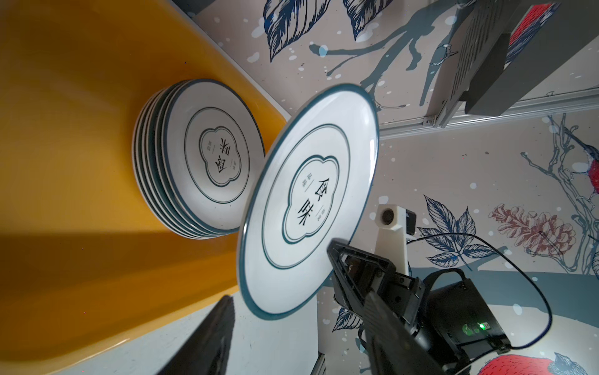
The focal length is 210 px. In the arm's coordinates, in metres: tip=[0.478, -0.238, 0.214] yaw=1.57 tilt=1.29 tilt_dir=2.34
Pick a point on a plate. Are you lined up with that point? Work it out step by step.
Plate: at (306, 202)
Spot straight below the gripper: (64, 281)
Offset right in the picture ≈ 0.059 m
Offset up in the picture ≈ 0.054 m
Picture right, in the arm's axes = (cos(yaw), sin(yaw)) = (cos(1.57), sin(1.57)) = (0.001, 1.000)
Picture up, in the arm's axes = (-sin(yaw), cos(yaw)) = (-1.000, 0.001)
Move = offset right × picture right + offset up × picture up = 0.059 × (0.001, 1.000) + 0.054 × (-1.000, 0.001) = (-0.054, 0.059) m
New position = tip + move = (0.478, -0.238) + (-0.054, 0.059) = (0.424, -0.179) m
Distance to move = √((-0.054)² + 0.059²) = 0.080 m
Lined up (within 0.02 m)? 0.080 ≥ 0.02, so no
